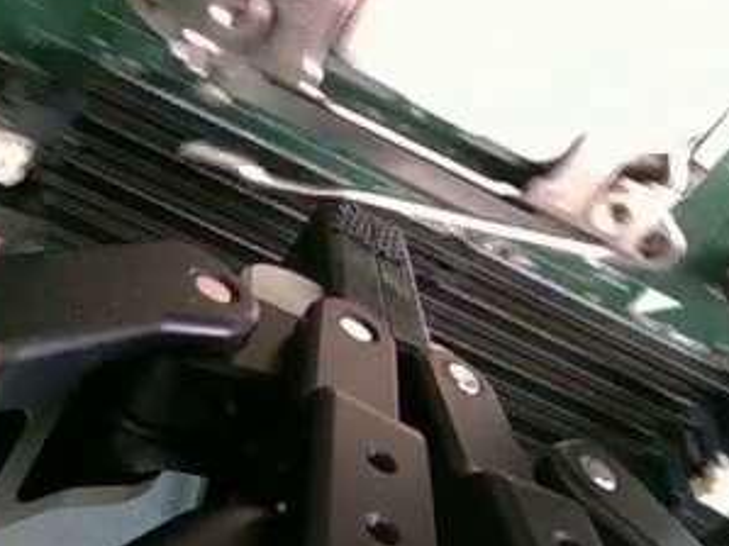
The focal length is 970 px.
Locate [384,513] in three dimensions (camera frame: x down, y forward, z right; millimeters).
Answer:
(21, 85, 2)

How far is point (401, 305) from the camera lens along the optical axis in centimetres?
13.6

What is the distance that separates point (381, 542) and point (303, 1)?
85 millimetres

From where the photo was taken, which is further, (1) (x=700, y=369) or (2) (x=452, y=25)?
(1) (x=700, y=369)

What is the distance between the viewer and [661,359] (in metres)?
0.184

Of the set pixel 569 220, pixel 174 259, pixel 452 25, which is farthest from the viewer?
pixel 569 220

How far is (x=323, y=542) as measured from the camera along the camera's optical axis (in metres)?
0.077

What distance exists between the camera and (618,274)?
0.175 meters

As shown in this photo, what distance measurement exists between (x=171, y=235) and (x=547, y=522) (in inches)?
3.83

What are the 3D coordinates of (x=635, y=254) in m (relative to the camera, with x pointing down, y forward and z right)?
(-0.003, 0.171, 0.046)

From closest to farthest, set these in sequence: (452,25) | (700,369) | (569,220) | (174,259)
(174,259) < (452,25) < (569,220) < (700,369)

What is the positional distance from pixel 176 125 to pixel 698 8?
0.081 metres

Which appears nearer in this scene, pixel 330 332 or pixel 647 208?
pixel 330 332

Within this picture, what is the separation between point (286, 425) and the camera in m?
0.105

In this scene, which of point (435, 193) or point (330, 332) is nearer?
point (330, 332)

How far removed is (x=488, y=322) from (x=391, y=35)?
6.1 cm

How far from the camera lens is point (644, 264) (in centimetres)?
17.2

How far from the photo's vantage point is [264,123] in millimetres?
159

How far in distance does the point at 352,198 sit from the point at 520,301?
0.037m

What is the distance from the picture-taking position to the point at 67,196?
16.6cm

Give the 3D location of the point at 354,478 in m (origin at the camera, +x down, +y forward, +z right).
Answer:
(0.019, 0.087, -0.001)

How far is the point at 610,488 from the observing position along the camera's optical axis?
0.116 metres

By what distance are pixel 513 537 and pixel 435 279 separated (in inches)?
3.34
